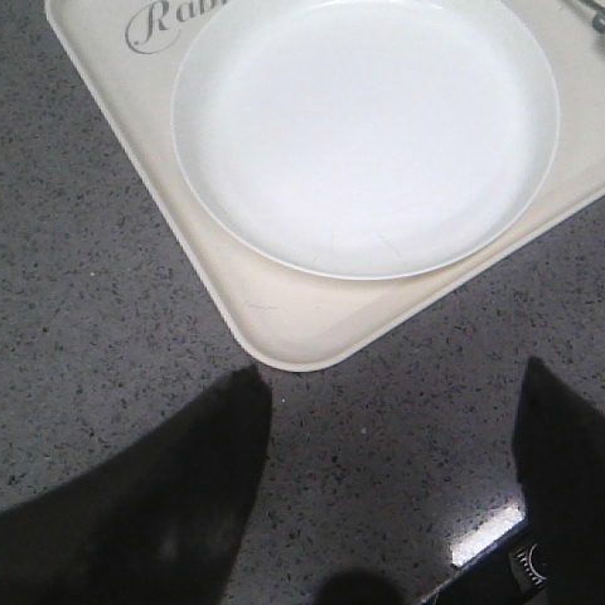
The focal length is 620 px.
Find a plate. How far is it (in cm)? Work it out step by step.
Location: (364, 139)
Opposite edges: (173, 139), (556, 139)
Span in pixels = 556 − 173 = 383 px
True span ≈ 18.1 cm
Distance from the camera = focal length × true span / span in pixels = 620 × 18.1 / 383 = 29.3 cm
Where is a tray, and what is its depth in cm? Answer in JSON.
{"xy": [295, 320], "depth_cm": 27.6}
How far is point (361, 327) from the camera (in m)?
0.275
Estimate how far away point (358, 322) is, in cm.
27.6
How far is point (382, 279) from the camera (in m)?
0.268
